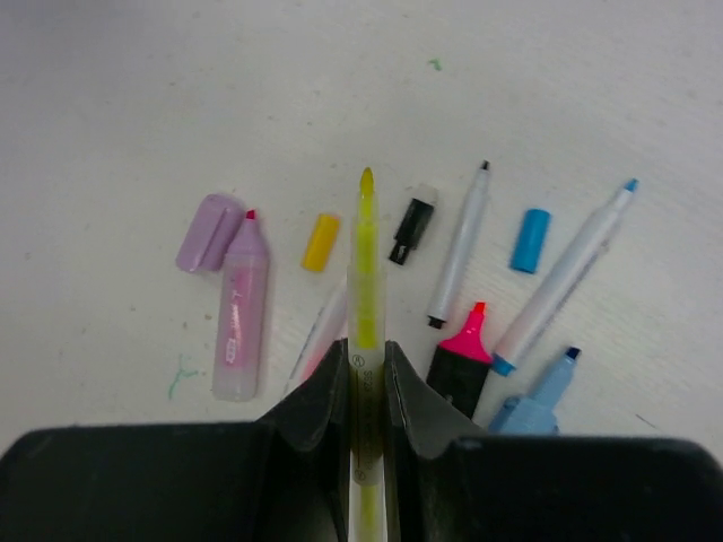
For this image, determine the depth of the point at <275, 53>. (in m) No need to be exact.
0.26 m.
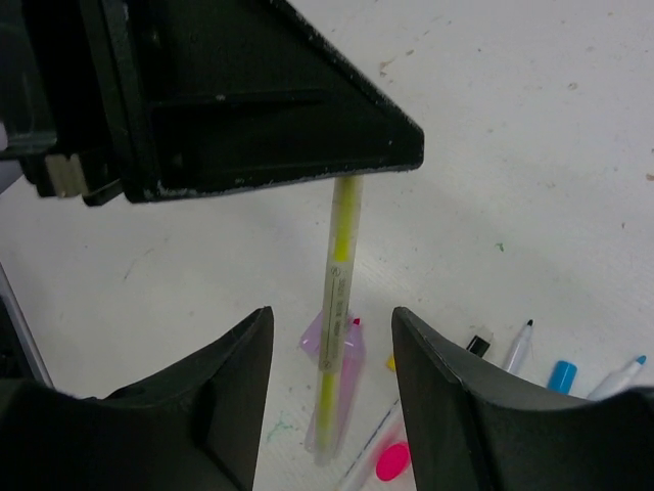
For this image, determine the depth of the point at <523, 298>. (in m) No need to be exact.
0.30 m.
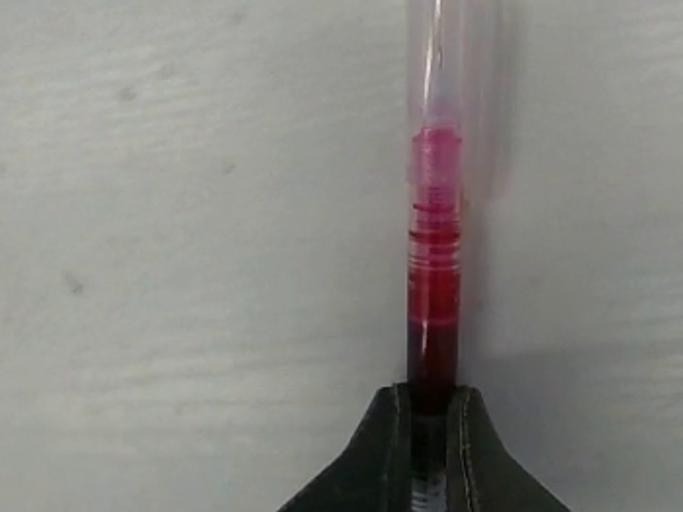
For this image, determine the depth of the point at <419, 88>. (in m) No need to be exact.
0.14 m.
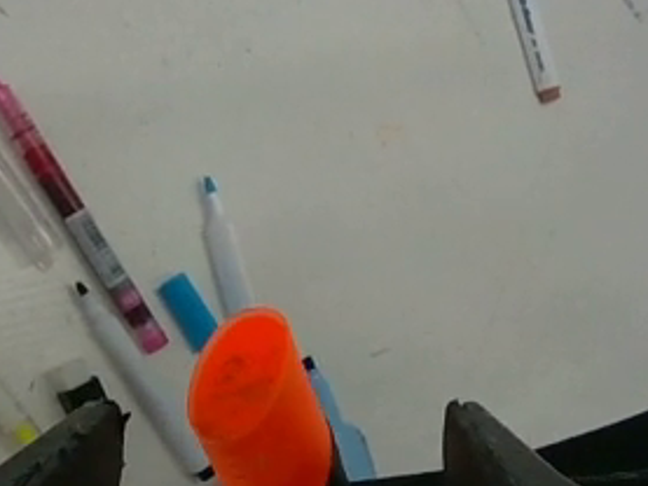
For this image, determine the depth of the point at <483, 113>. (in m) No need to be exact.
0.49 m.
